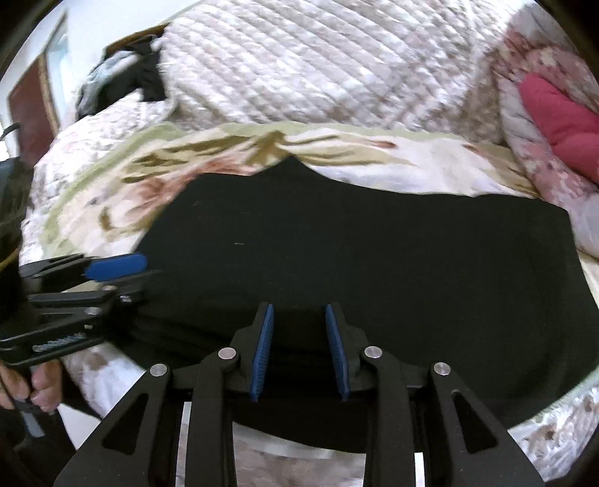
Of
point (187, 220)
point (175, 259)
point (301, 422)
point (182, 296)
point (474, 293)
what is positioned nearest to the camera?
point (301, 422)

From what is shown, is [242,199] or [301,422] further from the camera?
[242,199]

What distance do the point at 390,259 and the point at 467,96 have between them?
458 millimetres

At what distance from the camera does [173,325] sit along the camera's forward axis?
0.419 ft

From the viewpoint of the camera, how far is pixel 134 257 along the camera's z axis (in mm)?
159

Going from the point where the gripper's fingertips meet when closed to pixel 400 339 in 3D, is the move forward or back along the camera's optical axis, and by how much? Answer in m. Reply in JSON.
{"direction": "back", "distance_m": 0.019}

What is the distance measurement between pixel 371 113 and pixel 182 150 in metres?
0.39

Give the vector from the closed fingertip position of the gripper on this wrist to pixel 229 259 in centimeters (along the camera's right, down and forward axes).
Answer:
(-5.0, -3.1, 3.0)

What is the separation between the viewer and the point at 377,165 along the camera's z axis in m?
0.26

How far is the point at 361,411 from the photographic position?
0.292 ft

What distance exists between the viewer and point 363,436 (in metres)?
0.08

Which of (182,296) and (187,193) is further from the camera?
(187,193)

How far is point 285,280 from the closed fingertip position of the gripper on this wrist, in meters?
0.02

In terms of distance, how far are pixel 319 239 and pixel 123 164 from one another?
504 mm

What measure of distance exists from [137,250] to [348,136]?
32.9 cm

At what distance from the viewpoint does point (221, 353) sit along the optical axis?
76 mm

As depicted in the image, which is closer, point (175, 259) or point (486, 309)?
point (486, 309)

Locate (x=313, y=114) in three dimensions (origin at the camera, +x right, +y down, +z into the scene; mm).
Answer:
(34, -296, 437)

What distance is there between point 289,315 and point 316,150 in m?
0.27

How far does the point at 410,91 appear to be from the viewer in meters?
0.35

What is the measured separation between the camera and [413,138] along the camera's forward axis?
0.34 m

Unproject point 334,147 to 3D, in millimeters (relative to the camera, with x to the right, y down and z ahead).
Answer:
(53, -149, 308)

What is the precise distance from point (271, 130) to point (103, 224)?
0.35 meters

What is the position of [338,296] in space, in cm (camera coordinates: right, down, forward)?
(2.4, 2.7, 13.3)

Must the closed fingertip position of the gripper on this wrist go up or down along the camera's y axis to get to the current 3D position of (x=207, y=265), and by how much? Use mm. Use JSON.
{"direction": "up", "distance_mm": 26}

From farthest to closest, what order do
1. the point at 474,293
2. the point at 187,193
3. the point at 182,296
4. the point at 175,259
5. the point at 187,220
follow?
the point at 187,193
the point at 187,220
the point at 175,259
the point at 182,296
the point at 474,293

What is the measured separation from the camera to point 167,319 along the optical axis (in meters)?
0.13
